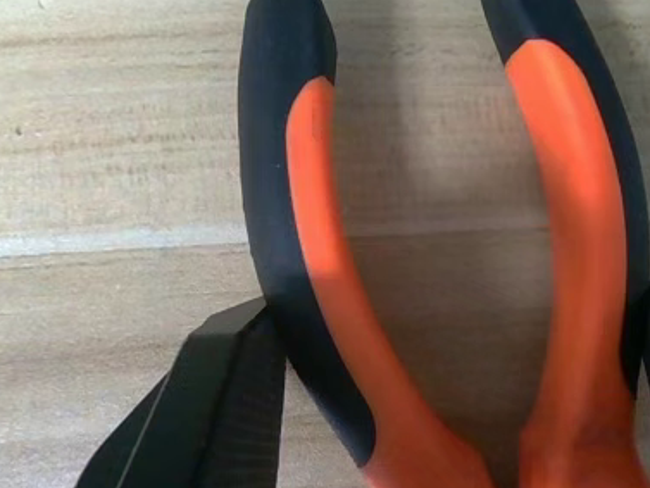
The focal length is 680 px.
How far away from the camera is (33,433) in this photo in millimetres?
111

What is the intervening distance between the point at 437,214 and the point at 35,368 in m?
0.069

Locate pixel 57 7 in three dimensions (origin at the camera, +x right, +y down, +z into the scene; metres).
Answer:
(-0.046, -0.041, 0.123)

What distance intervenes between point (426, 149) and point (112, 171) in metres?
0.052

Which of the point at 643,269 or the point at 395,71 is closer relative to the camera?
the point at 643,269

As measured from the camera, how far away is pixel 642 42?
0.379 feet

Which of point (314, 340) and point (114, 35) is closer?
point (314, 340)

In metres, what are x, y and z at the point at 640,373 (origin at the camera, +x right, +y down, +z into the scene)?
(0.047, 0.019, 0.097)

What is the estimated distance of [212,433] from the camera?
0.228 feet

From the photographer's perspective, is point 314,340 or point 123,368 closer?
point 314,340

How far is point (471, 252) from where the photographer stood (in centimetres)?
10.9

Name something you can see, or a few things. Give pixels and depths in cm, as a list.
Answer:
- pliers [325,237]: 9.2 cm

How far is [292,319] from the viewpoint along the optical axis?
9.2cm

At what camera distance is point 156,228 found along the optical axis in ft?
0.377

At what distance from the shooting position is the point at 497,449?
0.104 m

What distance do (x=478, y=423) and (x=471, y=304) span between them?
19 millimetres

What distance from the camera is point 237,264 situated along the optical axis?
0.113 m

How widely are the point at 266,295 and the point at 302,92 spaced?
0.029 meters
